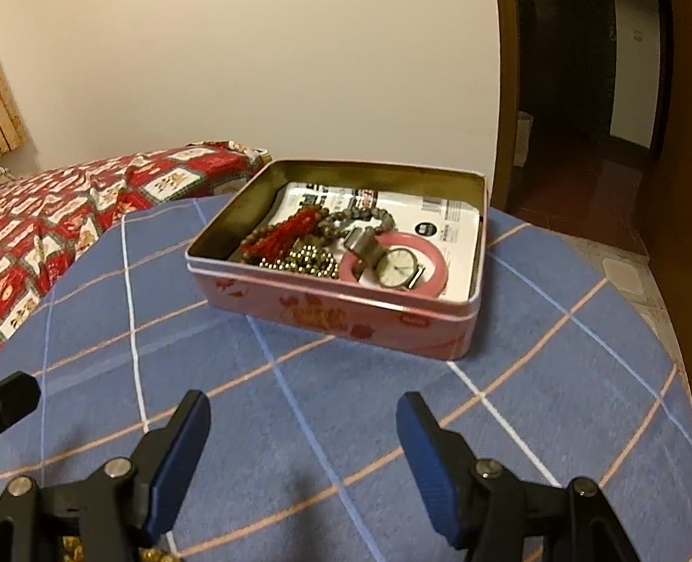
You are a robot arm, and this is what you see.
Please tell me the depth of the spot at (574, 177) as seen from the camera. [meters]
1.711 m

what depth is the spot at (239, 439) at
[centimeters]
17.4 cm

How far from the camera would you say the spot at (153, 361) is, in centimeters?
21.8 cm

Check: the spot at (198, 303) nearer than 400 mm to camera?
yes

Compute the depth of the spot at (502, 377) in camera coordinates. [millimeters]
189 mm

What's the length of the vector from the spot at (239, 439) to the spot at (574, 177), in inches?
86.3 in

